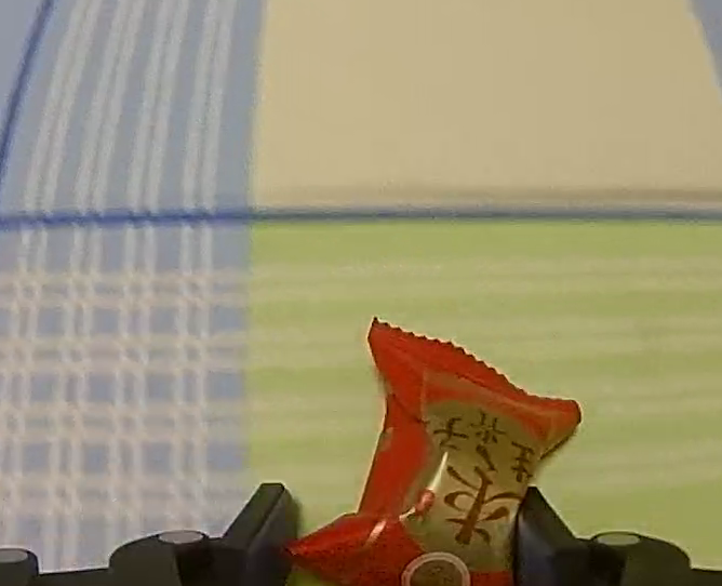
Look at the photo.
### How far is the surface at (x=569, y=491) located from the surface at (x=373, y=108)? Give it in metres. Round it.
0.12

### Judging from the image, how far is the surface at (x=152, y=40) from the surface at (x=652, y=436)? Give it in metres. Round it.
0.18

### Do you think the surface at (x=360, y=581) or the surface at (x=152, y=40) is closer to the camera?
surface at (x=360, y=581)

